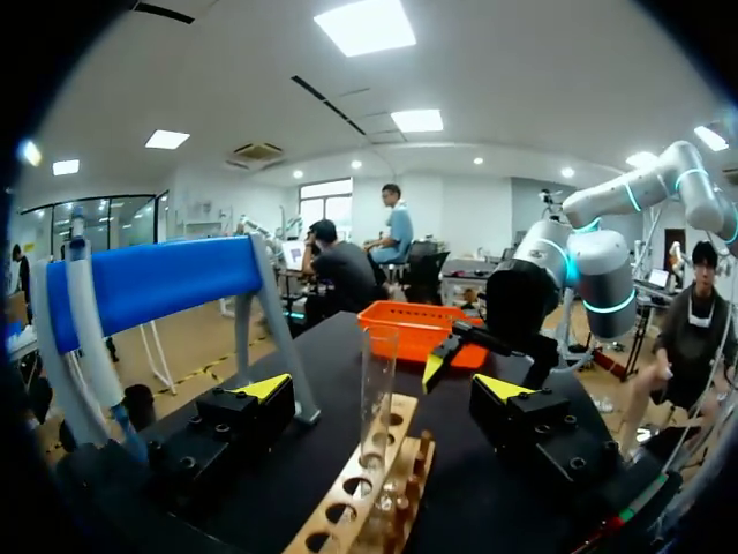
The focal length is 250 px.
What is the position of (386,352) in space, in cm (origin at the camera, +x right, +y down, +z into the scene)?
(0.3, 3.8, 14.3)

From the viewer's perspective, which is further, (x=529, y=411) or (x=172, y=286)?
(x=172, y=286)

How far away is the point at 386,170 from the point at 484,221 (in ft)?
7.744

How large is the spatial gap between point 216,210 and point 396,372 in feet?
16.356

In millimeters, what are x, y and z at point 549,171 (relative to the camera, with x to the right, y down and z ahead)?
(3265, -2291, 3527)

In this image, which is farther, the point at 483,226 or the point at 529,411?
the point at 483,226

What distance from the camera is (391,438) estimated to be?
204 mm

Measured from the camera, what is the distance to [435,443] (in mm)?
282

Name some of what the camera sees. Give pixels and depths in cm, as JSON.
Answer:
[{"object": "tube", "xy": [376, 388], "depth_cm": 14.5}]

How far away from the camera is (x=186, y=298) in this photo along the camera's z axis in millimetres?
178

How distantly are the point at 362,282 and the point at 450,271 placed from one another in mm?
718

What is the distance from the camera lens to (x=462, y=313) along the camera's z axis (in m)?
0.594

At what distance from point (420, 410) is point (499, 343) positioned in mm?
182

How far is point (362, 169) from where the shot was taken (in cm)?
477.2

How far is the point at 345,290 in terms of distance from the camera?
187.0cm

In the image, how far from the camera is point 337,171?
484.2 centimetres

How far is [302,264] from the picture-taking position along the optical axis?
1.985m

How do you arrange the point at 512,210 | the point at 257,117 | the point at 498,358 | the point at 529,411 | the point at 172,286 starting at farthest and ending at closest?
the point at 512,210 > the point at 257,117 > the point at 498,358 > the point at 172,286 > the point at 529,411
